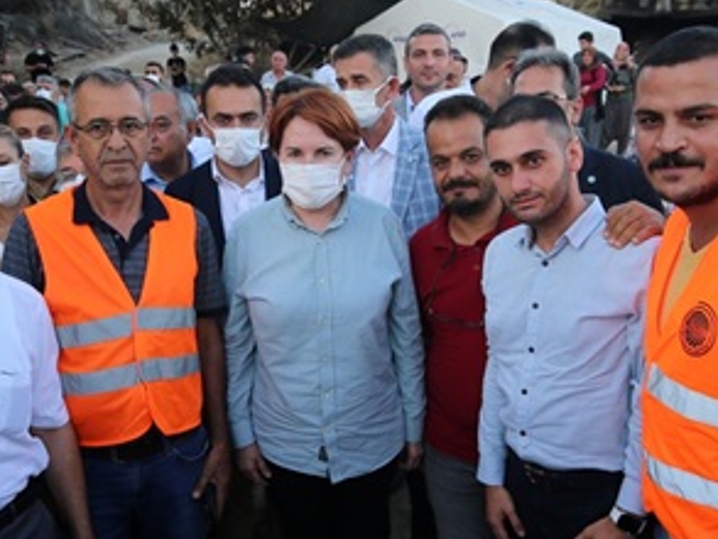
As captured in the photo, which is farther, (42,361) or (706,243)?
(42,361)

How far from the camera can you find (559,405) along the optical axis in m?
2.49

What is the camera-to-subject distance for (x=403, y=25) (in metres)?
15.5

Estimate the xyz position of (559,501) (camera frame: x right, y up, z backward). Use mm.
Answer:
(626, -723, -2509)

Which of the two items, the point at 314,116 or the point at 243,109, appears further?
the point at 243,109

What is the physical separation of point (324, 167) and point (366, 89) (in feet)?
6.11

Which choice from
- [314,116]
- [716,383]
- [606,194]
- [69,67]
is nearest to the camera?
[716,383]

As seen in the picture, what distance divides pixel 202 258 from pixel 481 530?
56.1 inches

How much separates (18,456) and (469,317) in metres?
1.53

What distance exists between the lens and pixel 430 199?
4035 millimetres

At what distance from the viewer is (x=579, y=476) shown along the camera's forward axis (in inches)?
98.1

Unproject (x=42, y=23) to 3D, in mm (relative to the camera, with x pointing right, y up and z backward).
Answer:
(-10739, 8304, -29031)

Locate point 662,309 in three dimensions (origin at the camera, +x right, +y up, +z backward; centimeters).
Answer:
(78, -11, -209)

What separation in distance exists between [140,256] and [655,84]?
1.73 m

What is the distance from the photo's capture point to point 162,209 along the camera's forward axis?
297cm

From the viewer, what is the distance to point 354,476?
2.96 m

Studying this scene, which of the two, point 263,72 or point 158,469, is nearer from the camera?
point 158,469

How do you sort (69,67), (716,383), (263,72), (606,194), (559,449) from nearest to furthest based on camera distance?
(716,383) → (559,449) → (606,194) → (263,72) → (69,67)

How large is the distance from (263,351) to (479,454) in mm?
855

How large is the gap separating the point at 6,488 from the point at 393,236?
4.99 feet

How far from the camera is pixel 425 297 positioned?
306 cm

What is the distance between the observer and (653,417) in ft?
6.83

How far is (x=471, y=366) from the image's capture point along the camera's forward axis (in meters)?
2.93
